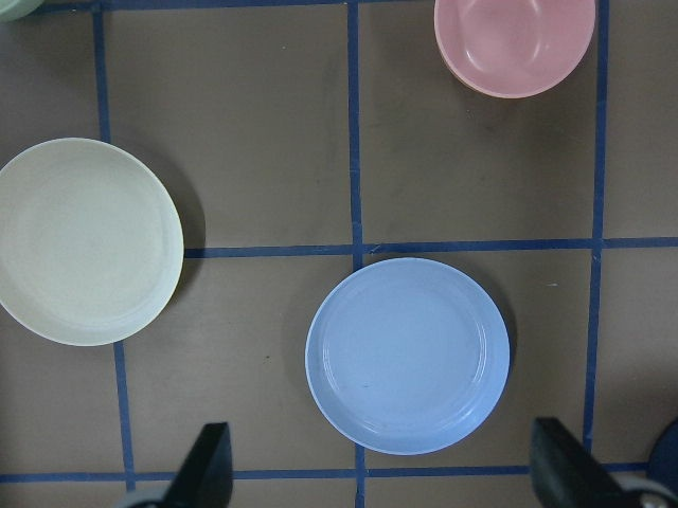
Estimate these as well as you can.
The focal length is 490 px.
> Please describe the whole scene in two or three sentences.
Several round dishes rest on a brownish surface marked with a grid of dark blue lines, including a light blue plate, a cream dish at the left and a pink bowl at the top. Part of a pale green item shows in the top left corner, and a dark rounded item is partly visible at the right edge. Two dark gripper fingers extend into view from the bottom.
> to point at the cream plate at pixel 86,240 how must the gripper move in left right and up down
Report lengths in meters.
left: 0.27m, up: 0.03m
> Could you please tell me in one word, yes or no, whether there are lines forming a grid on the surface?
Yes
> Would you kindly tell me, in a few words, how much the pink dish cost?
Sorry, the photo can't show that.
